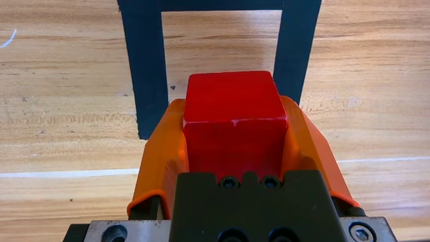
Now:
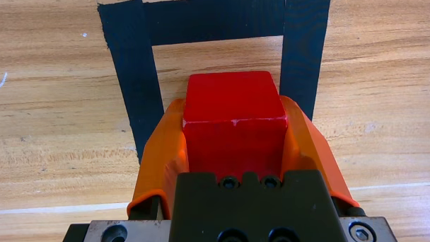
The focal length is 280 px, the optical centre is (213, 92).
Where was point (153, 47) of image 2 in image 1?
[163, 13]
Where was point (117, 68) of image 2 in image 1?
[126, 32]
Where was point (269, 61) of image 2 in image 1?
[268, 33]
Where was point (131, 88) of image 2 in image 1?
[138, 52]
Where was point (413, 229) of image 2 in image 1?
[382, 203]
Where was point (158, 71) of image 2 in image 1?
[165, 37]
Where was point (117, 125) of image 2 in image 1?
[120, 89]
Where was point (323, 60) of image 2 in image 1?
[315, 36]
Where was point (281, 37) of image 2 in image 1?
[280, 11]
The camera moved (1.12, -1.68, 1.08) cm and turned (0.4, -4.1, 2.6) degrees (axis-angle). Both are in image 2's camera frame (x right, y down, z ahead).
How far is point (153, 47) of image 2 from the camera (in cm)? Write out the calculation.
In image 1: (163, 13)
Lens distortion: small
With the camera's turn undone = (163, 13) rotated by (-0.4, 4.1, -2.6) degrees = (180, 18)
Shift in y = 18 - 47 = -29 px
Pixels from centre = 18 - 92 = -74 px
Depth = (focal length × move down - pixels from centre × move ahead) / shift = (280 × (-1.68) - (-74) × 1.08) / (-29) = (-470.4 - (-79.92)) / (-29) = -390.48 / (-29) = 13.5 cm
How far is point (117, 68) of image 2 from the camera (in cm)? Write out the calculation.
In image 1: (126, 32)
Lens distortion: small
With the camera's turn undone = (126, 32) rotated by (-0.4, 4.1, -2.6) degrees = (145, 39)
Shift in y = 39 - 68 = -29 px
Pixels from centre = 39 - 92 = -53 px
Depth = (focal length × move down - pixels from centre × move ahead) / shift = (280 × (-1.68) - (-53) × 1.08) / (-29) = (-470.4 - (-57.24)) / (-29) = -413.16 / (-29) = 14.2 cm
